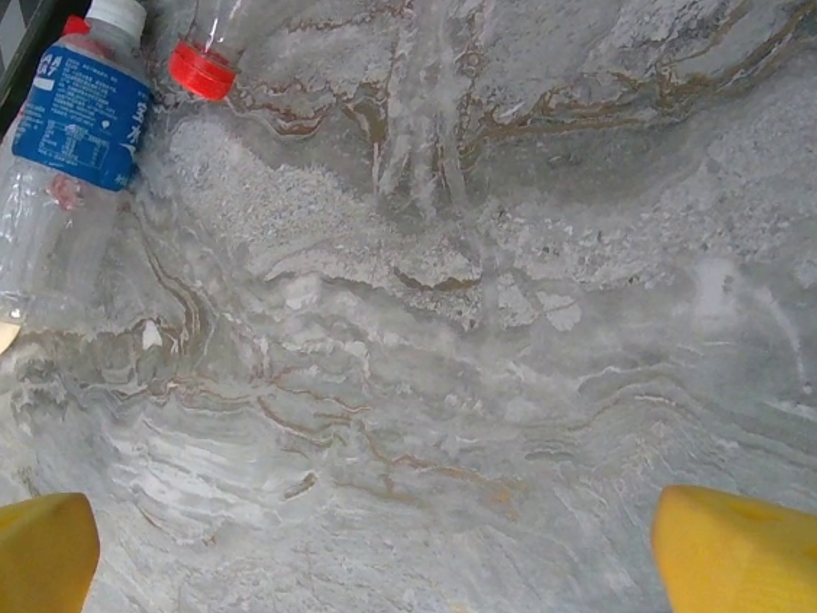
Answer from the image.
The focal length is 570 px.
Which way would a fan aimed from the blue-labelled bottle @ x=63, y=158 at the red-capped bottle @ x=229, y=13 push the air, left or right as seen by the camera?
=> right
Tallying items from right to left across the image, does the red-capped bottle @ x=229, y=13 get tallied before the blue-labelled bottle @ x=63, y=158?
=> yes
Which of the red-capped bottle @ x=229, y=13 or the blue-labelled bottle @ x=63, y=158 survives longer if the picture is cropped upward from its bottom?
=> the red-capped bottle
